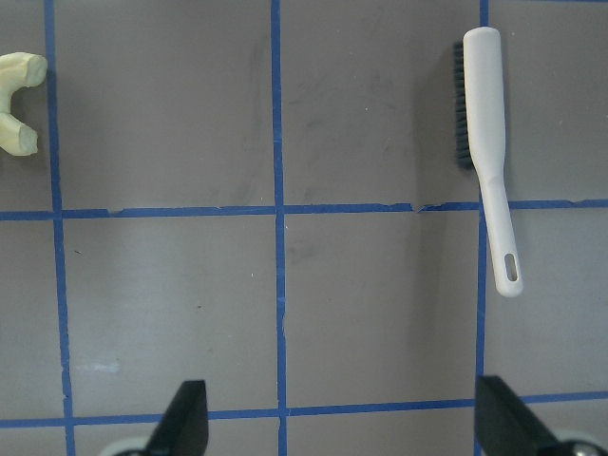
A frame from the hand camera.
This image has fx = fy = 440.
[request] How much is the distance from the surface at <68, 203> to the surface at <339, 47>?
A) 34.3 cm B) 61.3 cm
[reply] A) 34.3 cm
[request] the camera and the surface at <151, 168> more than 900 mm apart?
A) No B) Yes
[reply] A) No
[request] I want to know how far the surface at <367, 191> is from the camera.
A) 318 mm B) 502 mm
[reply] B) 502 mm
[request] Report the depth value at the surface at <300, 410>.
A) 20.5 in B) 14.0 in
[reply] A) 20.5 in
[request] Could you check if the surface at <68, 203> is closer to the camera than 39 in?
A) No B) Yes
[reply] B) Yes
